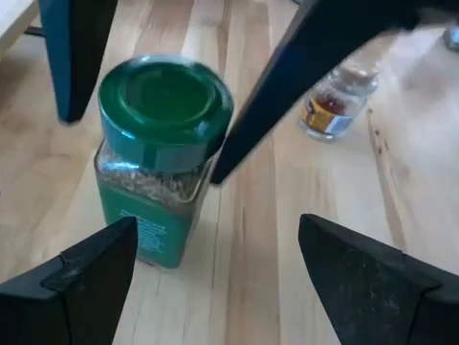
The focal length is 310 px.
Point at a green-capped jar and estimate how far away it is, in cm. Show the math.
Pixel: (166, 102)
Opposite edges: (104, 140), (208, 173)
Apparent span = sqrt((208 - 104)^2 + (173 - 140)^2) = 109 px
Real span ≈ 3.7 cm
Distance = focal length * real span / apparent span = 310 * 3.7 / 109 = 10.5 cm
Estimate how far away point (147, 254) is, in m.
0.153
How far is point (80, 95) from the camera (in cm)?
11.0
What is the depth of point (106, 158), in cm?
10.9
